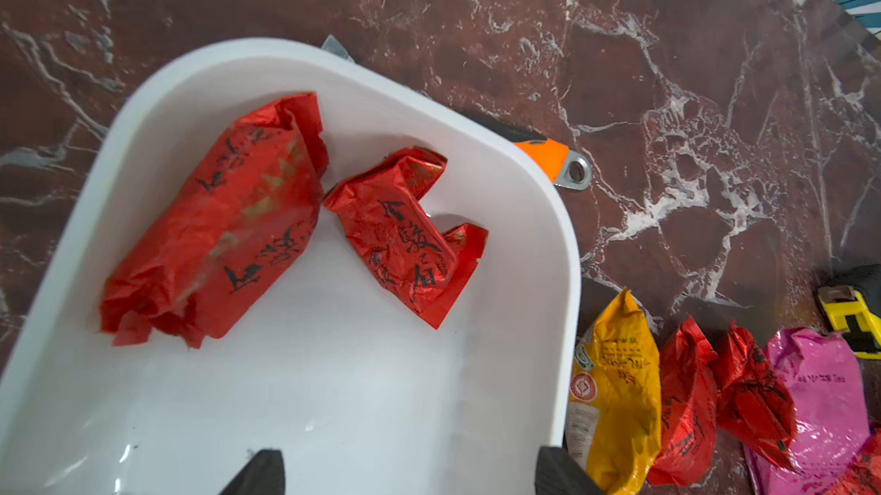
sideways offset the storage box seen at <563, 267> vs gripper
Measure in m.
Laterally, the storage box seen at <563, 267> lies away from the gripper tips by 0.063 metres right.
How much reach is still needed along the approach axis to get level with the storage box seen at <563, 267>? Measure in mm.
The remaining forward travel before the fingers are even with the storage box seen at <563, 267> is 70 millimetres.
